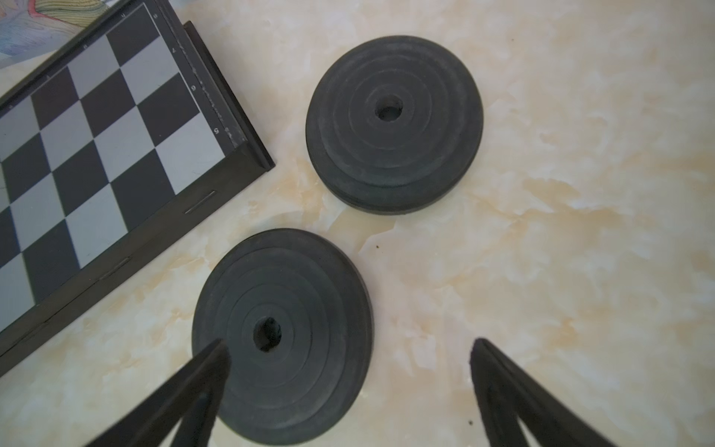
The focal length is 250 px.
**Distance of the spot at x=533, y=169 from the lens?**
roughly 15.2 centimetres

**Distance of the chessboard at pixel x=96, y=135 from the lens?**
roughly 16.3 centimetres

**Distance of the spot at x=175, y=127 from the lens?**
roughly 15.5 centimetres

